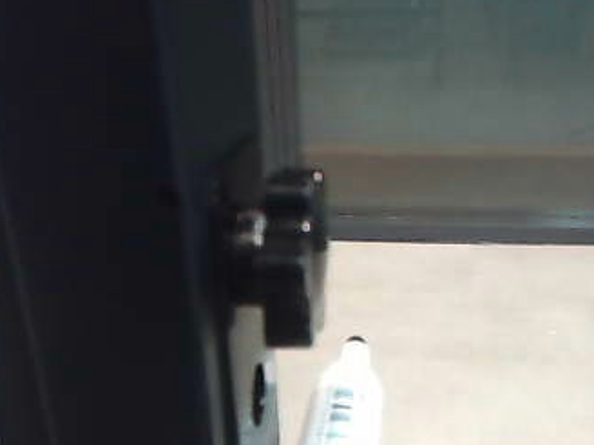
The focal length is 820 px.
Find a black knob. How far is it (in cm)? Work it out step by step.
Pixel: (281, 237)
Opposite edges: (280, 170), (280, 346)
Size in pixels = 346 − 170 = 176 px
True size ≈ 2.2 cm
Depth = focal length × true size ÷ size in pixels = 820 × 2.2 ÷ 176 = 10.3 cm
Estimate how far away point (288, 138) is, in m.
2.120
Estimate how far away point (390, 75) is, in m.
2.039
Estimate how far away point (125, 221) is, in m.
0.086
